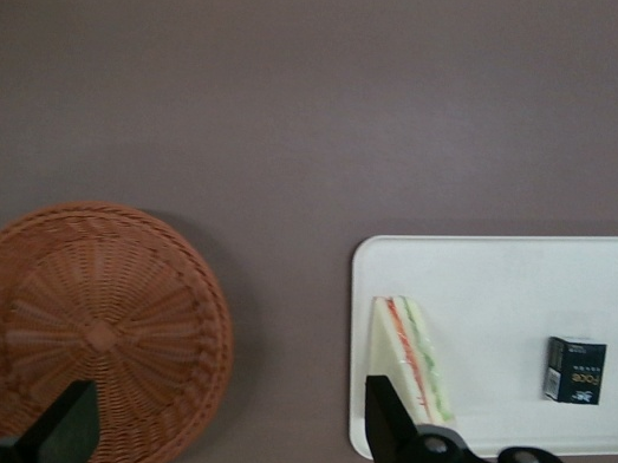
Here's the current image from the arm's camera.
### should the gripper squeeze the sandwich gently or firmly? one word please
gently

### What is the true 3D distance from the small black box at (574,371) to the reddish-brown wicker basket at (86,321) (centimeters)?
56

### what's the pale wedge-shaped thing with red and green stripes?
it looks like a triangular sandwich.

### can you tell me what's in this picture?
a round woven basket sits on the left of a grey-brown surface, with a white tray on the right holding a sandwich wedge and a small dark box, and dark gripper fingers at the bottom edge.

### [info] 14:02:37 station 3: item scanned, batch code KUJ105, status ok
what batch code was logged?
it was KUJ105

